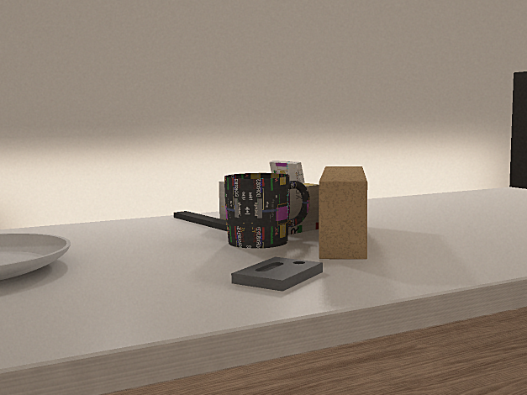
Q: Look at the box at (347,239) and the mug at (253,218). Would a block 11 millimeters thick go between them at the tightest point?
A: yes
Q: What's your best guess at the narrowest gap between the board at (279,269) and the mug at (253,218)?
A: 86 millimeters
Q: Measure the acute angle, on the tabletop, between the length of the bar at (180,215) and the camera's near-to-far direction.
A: 35°
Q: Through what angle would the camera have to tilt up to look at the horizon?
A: 7°
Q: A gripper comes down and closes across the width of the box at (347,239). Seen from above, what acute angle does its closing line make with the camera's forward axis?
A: 82°
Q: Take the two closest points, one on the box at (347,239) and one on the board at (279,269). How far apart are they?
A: 47 millimeters
